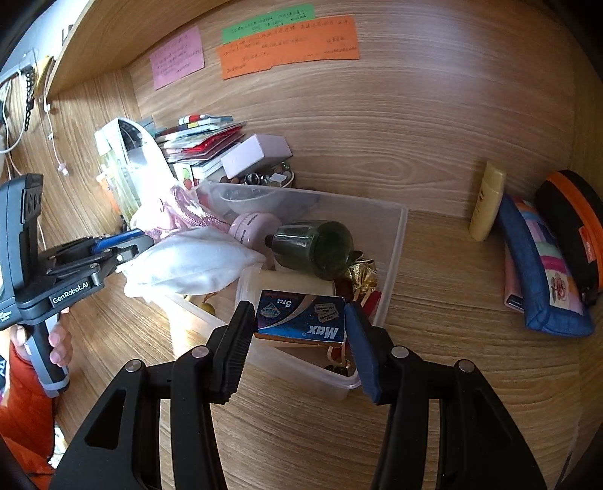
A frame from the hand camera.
<question>How far do you reckon the tabletop seen at x=473, y=336 is from the pink round gadget seen at x=250, y=228 (cm)?</question>
<answer>They're about 23.4 centimetres apart.</answer>
<question>Which object, the dark green bottle seen at x=316, y=248 or the pink round gadget seen at x=250, y=228, has more distance to the camera?</question>
<answer>The farther one is the pink round gadget.</answer>
<question>What's the z-distance of the tabletop seen at x=473, y=336 from the camera (cm)?</question>
<answer>15.7 centimetres, roughly.</answer>
